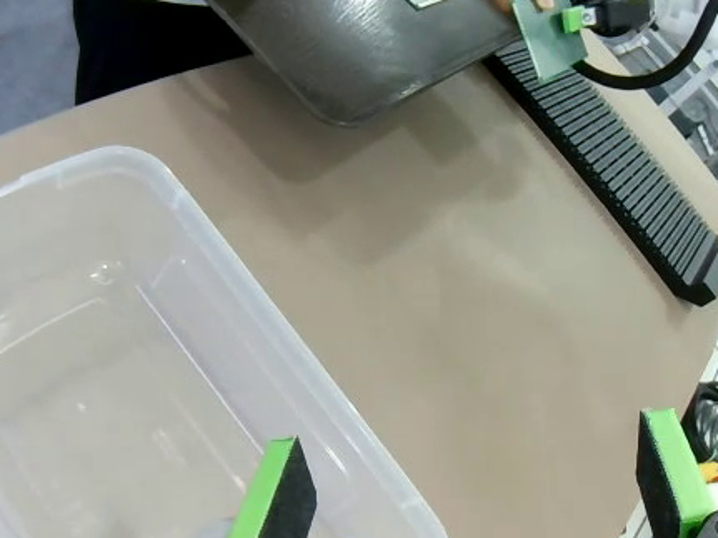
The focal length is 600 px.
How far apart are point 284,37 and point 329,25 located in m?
0.05

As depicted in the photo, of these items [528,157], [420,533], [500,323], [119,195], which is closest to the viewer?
[420,533]

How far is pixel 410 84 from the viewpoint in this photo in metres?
0.52

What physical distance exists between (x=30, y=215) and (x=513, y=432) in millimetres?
418

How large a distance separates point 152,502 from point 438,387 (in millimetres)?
251

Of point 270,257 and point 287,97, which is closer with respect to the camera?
point 270,257

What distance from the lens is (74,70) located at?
5.230ft

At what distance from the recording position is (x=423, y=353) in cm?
50.7

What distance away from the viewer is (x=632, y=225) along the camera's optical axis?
730mm

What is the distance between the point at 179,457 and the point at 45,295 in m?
0.14

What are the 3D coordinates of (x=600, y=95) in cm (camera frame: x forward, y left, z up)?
(86.2, -37.2, 27.2)

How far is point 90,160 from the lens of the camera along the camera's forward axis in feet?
1.10

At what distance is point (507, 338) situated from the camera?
55.6cm

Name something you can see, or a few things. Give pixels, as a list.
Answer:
- clear plastic box [80,358]

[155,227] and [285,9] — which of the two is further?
[285,9]

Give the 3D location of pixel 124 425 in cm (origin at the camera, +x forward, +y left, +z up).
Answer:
(37.1, 15.6, -10.2)

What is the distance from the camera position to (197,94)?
0.54m

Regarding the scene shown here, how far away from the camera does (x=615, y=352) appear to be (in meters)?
0.62
